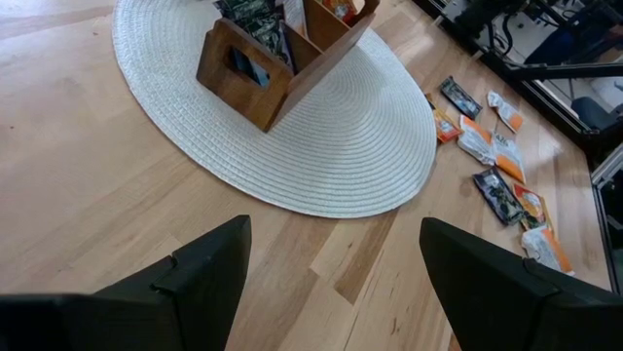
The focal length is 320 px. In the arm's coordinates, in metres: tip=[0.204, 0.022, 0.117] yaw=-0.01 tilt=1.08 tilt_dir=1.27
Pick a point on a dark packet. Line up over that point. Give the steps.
Dark packet: at (504, 205)
Going straight down, the gripper lands at: (238, 316)
Offset right in the picture: about 0.315 m
Offset up in the picture: about 0.165 m
Picture right, in the arm's axes = (cos(yaw), sin(yaw)) = (cos(-0.01), sin(-0.01)) = (1.000, -0.010)
Picture up, in the arm's axes = (-sin(yaw), cos(yaw)) = (0.010, 1.000)
Move = offset right * picture right + offset up * picture up = 0.315 * (1.000, -0.010) + 0.165 * (0.010, 1.000) = (0.317, 0.162) m
Goal = tip + move = (0.204, 0.022) + (0.317, 0.162) = (0.521, 0.184) m
Distance to move = sqrt(0.317^2 + 0.162^2) = 0.356 m
Lined up before the move (within 0.02 m)? 0.356 >= 0.02, so no
